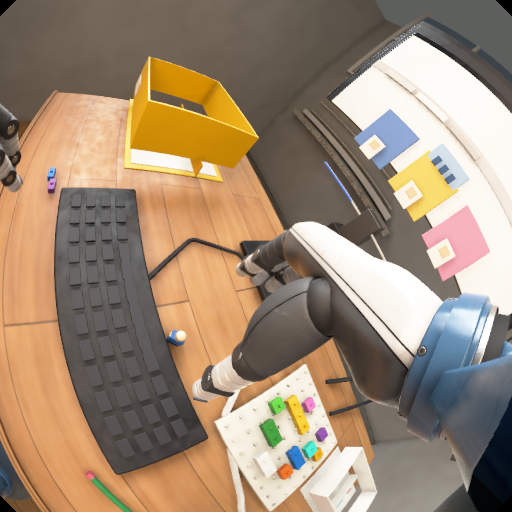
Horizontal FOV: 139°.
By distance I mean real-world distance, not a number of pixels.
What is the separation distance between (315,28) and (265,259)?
2.36 meters

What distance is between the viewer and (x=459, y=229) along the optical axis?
259 millimetres

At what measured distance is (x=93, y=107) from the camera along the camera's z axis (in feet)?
1.52

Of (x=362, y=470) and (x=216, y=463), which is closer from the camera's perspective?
(x=216, y=463)

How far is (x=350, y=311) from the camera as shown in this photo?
0.08 meters

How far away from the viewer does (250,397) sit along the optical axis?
390mm

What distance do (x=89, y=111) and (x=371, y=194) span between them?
1.80 metres

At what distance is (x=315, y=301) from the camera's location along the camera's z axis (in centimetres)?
9.8

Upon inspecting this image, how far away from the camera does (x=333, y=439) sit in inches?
16.64

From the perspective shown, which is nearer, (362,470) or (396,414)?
(362,470)

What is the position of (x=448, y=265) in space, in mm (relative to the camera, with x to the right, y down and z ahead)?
(360, 18, 279)

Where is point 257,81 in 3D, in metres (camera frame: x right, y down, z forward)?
(0.015, -1.727, 1.593)

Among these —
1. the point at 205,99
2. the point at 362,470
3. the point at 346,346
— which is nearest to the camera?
the point at 346,346

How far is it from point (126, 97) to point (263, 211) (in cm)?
173.9

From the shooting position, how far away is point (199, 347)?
0.39m

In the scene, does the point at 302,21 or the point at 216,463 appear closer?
the point at 216,463

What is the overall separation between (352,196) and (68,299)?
1.86 m

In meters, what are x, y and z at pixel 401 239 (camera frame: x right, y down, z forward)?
(1.112, -0.126, 1.348)

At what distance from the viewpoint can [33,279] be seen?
8.83 inches

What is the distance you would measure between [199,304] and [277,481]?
1.524 feet

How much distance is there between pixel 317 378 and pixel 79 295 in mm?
622

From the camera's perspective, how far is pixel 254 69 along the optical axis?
4.759ft

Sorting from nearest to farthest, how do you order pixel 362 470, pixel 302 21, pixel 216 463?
pixel 216 463 → pixel 362 470 → pixel 302 21
